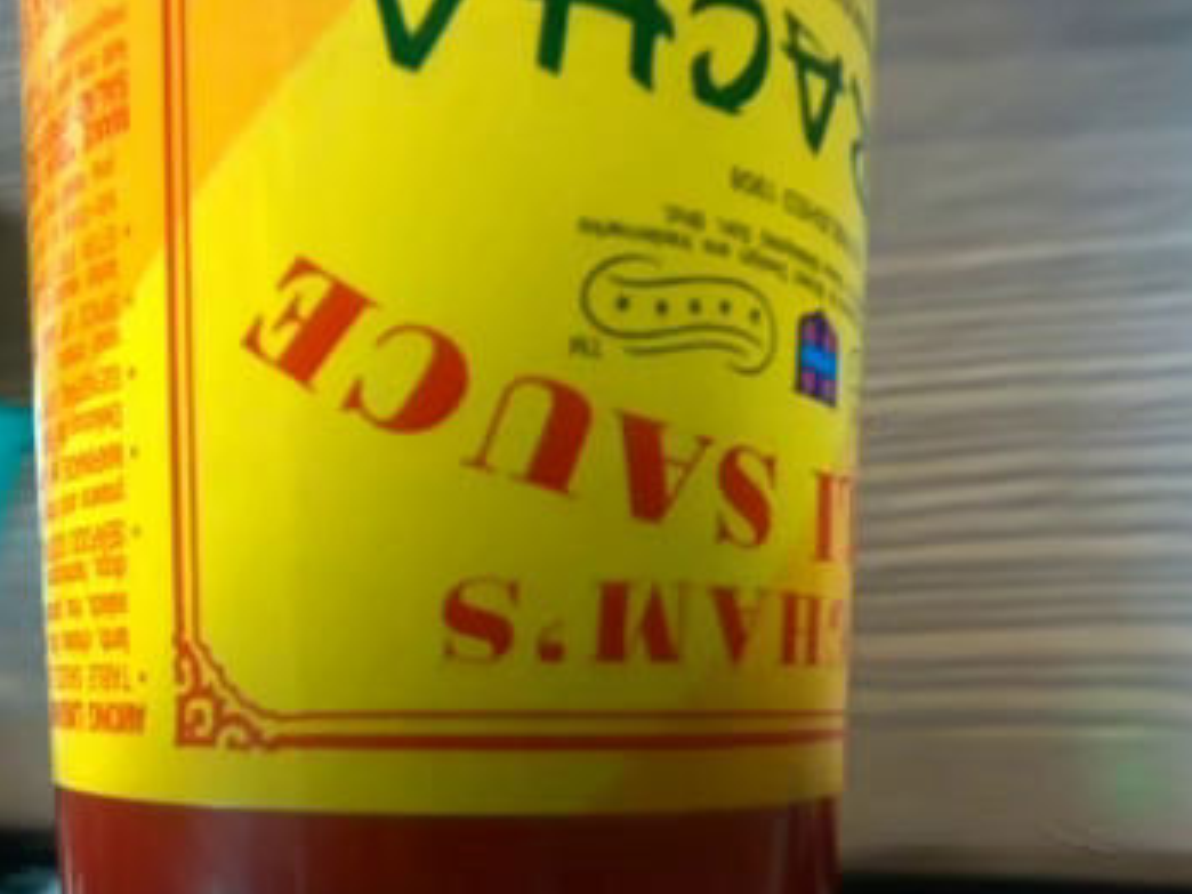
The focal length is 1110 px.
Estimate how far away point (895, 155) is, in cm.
17.2
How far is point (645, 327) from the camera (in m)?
0.06
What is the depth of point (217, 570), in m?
0.06
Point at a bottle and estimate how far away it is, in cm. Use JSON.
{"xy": [447, 125], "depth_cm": 6.0}
